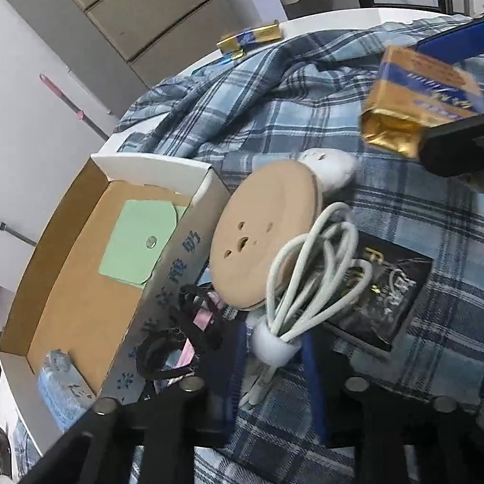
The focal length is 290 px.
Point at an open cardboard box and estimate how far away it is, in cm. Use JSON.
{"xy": [84, 293], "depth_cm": 22.2}
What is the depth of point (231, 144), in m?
0.23
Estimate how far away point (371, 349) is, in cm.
11.6
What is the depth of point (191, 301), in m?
0.17
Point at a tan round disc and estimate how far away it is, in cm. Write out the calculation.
Pixel: (264, 227)
Opposite edges: (219, 293), (301, 163)
Apparent size = sqrt((301 - 219)^2 + (293 - 163)^2) = 154 px
True size ≈ 7.8 cm
Depth = focal length * true size / apparent size = 290 * 7.8 / 154 = 14.7 cm
